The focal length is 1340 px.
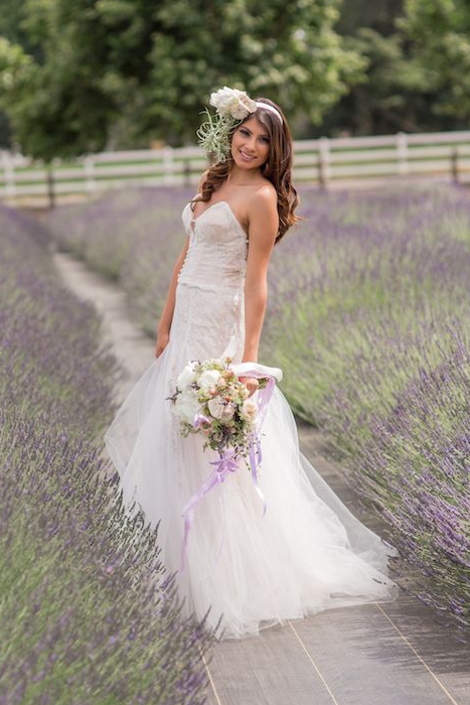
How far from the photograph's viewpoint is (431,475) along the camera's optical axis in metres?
4.87

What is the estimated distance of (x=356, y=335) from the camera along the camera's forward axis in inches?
293

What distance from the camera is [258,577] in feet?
15.9

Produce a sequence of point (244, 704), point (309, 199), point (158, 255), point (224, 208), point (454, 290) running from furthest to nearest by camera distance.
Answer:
point (309, 199), point (158, 255), point (454, 290), point (224, 208), point (244, 704)

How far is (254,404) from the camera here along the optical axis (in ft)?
15.2

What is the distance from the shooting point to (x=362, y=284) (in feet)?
29.8

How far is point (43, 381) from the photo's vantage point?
641cm

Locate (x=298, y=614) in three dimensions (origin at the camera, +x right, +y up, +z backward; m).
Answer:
(0.23, -0.95, -4.87)

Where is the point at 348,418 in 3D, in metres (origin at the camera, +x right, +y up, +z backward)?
(0.54, -0.31, -6.42)

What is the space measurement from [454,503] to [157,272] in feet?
27.0

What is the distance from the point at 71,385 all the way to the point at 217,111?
7.29ft

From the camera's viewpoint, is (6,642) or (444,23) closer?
(6,642)

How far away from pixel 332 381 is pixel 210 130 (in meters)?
2.45

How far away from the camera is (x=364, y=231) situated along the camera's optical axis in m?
11.9

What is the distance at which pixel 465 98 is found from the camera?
2344 cm

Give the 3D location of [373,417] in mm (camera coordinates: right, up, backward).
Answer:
(614, -287, -5944)

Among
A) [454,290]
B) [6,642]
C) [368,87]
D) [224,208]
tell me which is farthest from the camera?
[368,87]

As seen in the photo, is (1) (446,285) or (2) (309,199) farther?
(2) (309,199)

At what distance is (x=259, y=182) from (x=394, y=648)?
170 cm

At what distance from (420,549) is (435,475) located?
371 millimetres

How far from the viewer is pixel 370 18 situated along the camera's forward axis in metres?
61.1

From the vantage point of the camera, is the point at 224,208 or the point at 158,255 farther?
the point at 158,255

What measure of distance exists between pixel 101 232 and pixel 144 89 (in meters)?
2.94
